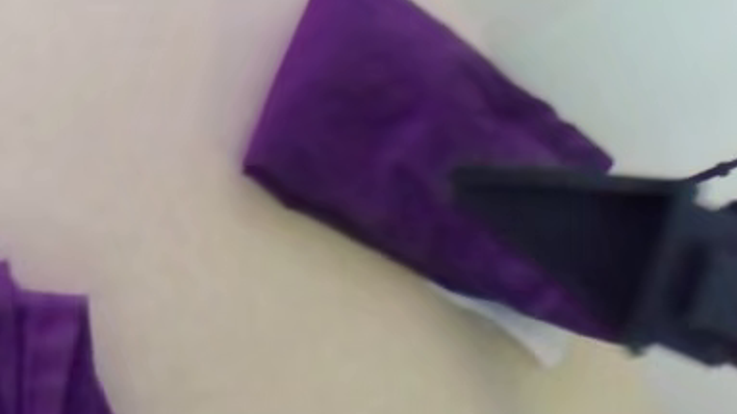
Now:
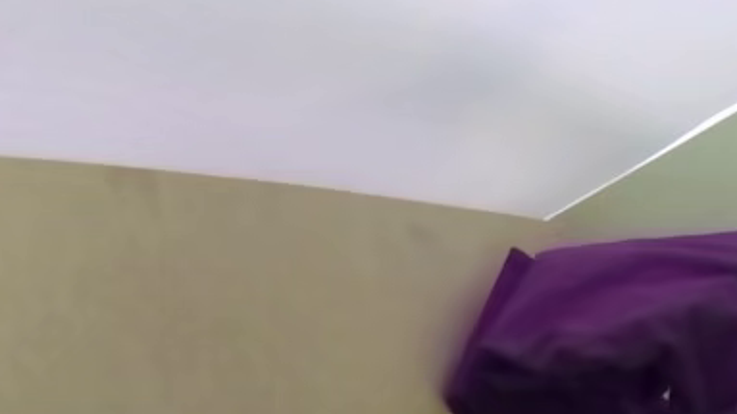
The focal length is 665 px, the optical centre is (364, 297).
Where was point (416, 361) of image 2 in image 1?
[198, 126]
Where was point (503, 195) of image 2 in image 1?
out of view
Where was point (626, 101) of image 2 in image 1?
out of view
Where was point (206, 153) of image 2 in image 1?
out of view
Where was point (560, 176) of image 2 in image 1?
out of view
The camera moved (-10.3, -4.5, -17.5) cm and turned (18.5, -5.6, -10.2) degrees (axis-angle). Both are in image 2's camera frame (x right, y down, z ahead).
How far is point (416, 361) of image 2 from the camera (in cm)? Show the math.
Match in image 1: (198, 126)
Lens distortion: too large to triangulate
Depth by eye ≈ 59.9 cm
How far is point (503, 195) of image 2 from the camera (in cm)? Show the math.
Match in image 1: out of view, so can't triangulate
Depth by eye ≈ 105.8 cm
